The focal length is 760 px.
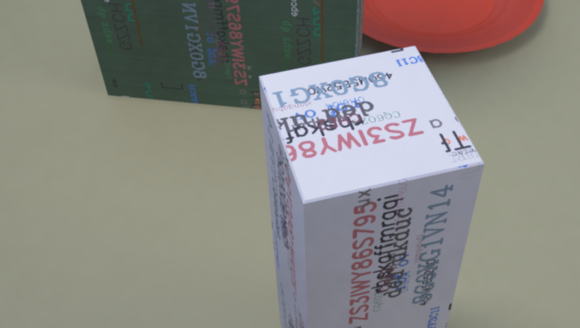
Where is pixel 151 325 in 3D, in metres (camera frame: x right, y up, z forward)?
(-0.085, -0.100, 0.466)

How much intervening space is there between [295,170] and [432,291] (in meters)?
0.101

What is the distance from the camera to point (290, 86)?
1.015ft

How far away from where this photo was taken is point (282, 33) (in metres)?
0.532

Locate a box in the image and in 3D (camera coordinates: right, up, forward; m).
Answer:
(366,193), at (0.028, -0.010, 0.273)

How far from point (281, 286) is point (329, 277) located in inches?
4.12

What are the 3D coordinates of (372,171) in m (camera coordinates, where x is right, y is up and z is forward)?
(0.030, -0.003, 0.277)

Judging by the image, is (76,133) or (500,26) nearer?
(76,133)

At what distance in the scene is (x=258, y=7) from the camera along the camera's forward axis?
0.518 m

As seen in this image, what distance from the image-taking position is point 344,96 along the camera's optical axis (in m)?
0.304

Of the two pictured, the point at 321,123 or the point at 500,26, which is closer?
the point at 321,123

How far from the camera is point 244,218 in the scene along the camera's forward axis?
0.520m

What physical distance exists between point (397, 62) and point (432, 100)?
1.04 inches

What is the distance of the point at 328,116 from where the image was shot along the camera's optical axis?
0.974 ft

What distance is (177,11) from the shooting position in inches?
20.97

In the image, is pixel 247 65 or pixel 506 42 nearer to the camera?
pixel 247 65

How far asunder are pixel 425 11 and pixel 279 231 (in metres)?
0.365

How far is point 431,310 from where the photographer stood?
349 mm
